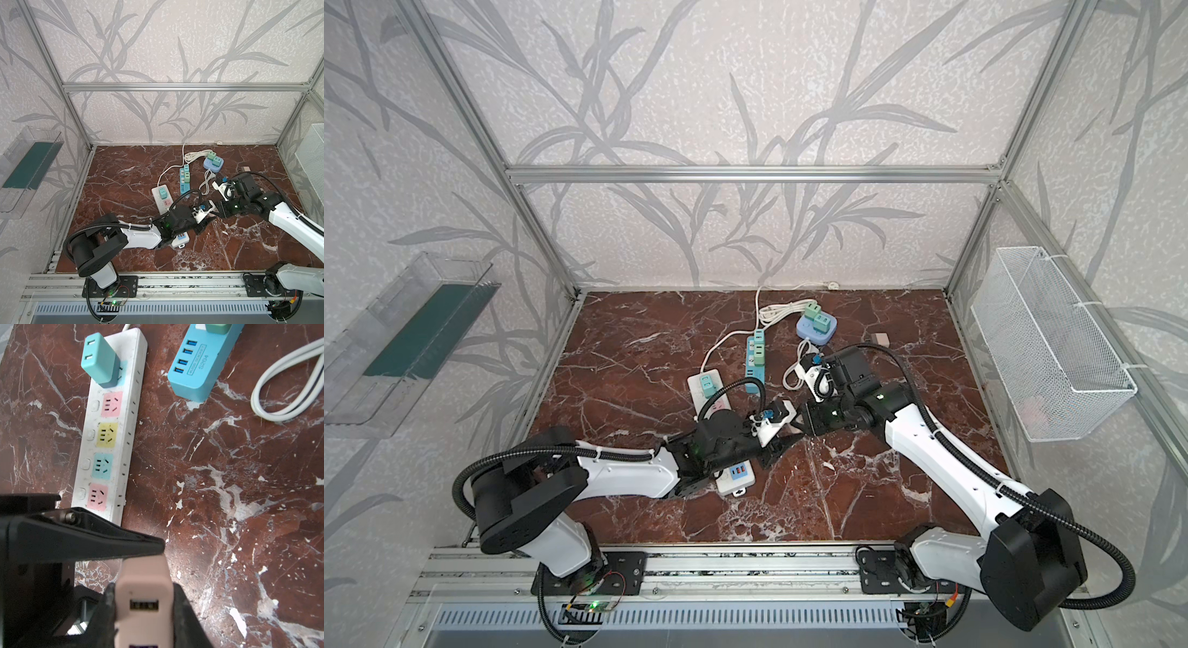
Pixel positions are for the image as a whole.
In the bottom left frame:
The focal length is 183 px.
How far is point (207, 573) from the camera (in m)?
0.216
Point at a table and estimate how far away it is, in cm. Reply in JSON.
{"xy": [282, 492], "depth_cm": 19.0}
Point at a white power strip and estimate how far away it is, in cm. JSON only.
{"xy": [111, 436], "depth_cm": 26.0}
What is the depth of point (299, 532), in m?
0.181
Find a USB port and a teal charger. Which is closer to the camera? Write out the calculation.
USB port: pixel (144, 604), depth ≈ 8.0 cm
Teal charger: pixel (100, 361), depth ≈ 22.9 cm
Depths: 8.0 < 22.9
Closer: USB port
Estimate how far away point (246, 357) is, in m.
0.216
